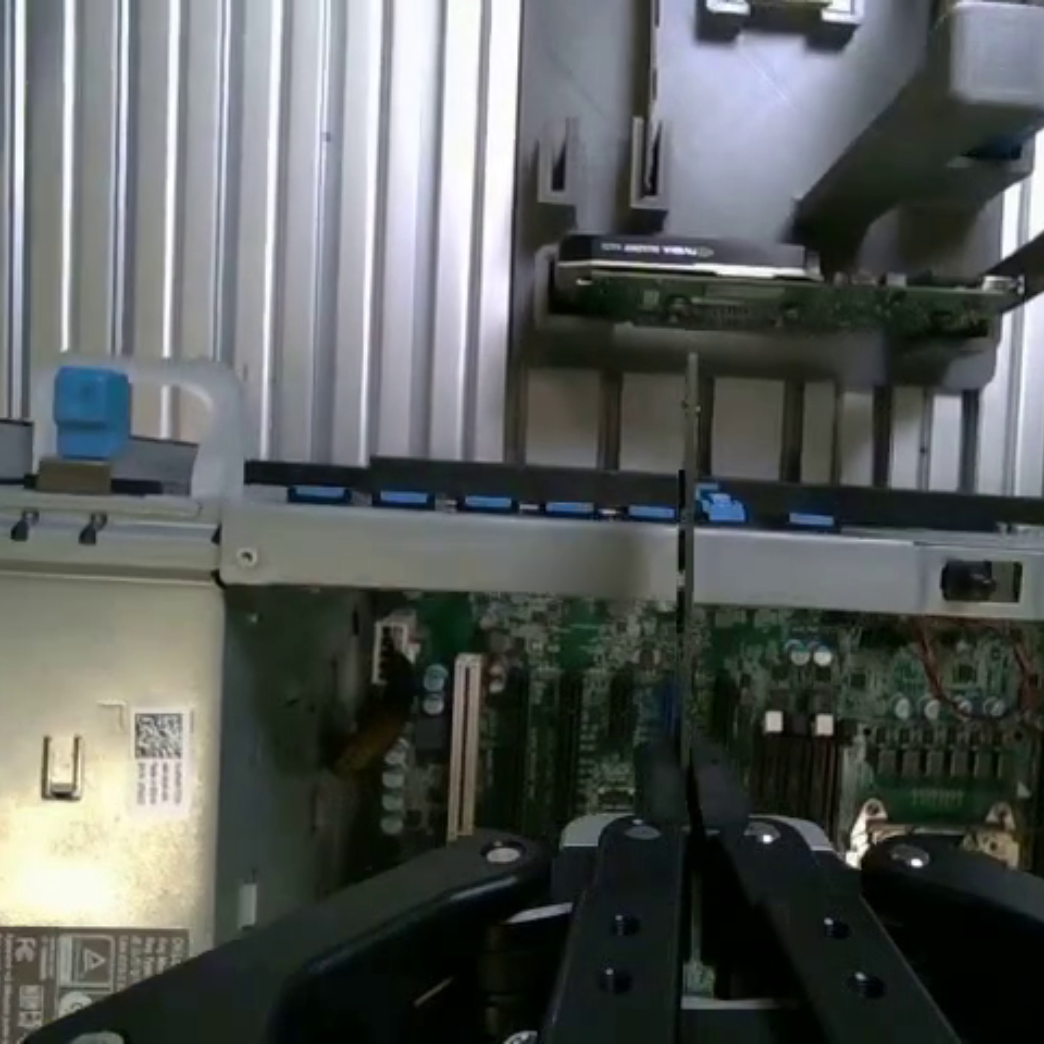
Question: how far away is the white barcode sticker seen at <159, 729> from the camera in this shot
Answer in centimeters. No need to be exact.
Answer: Approximately 19 centimeters

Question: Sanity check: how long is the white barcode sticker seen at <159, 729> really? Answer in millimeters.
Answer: Approximately 24 millimeters

